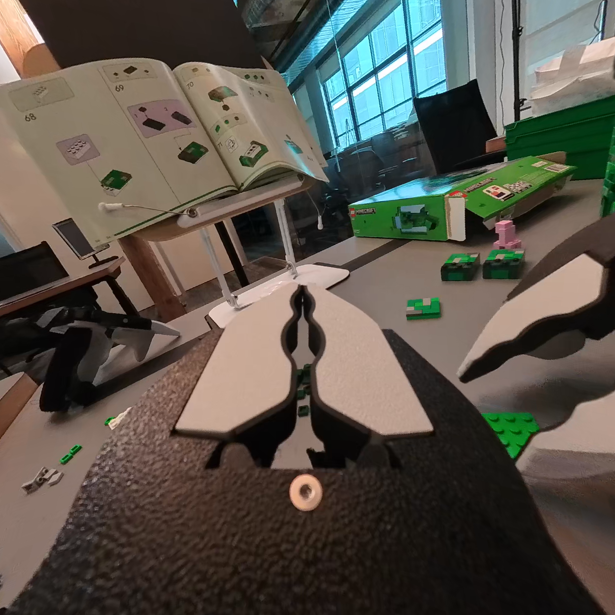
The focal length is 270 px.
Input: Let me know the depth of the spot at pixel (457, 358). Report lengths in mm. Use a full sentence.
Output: The z-distance from the camera to the spot at pixel (457, 358) is 219 millimeters.
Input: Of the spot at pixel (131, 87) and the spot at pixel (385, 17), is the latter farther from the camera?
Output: Yes
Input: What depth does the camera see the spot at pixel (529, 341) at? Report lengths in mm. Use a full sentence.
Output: The estimated depth of the spot at pixel (529, 341) from the camera is 150 millimeters.
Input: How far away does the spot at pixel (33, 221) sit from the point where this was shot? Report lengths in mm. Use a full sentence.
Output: In camera coordinates, the spot at pixel (33, 221) has a depth of 2764 millimeters.
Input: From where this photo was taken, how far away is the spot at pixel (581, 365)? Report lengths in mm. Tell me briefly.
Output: The depth of the spot at pixel (581, 365) is 181 millimeters.
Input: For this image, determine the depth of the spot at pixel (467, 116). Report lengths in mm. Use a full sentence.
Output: The picture puts the spot at pixel (467, 116) at a depth of 1328 millimeters.
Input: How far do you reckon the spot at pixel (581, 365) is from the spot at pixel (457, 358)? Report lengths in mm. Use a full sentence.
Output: The Euclidean distance from the spot at pixel (581, 365) to the spot at pixel (457, 358) measures 71 millimeters.
